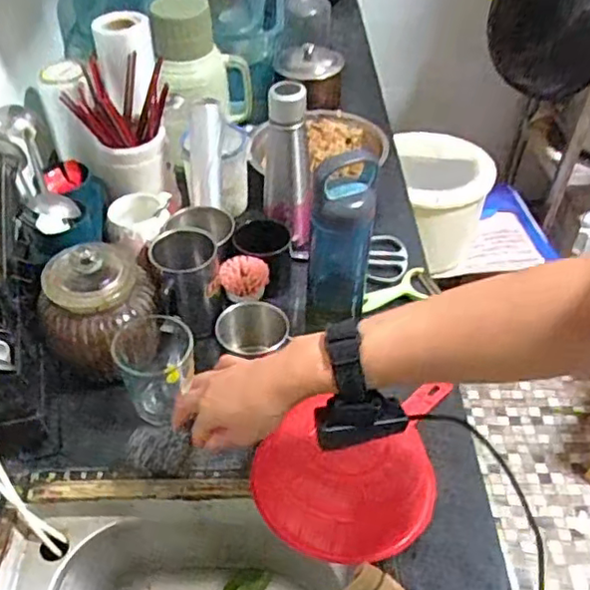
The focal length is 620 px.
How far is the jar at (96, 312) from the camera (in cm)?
72.7
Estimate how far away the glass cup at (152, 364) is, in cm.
72.0
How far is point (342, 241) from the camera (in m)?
0.685
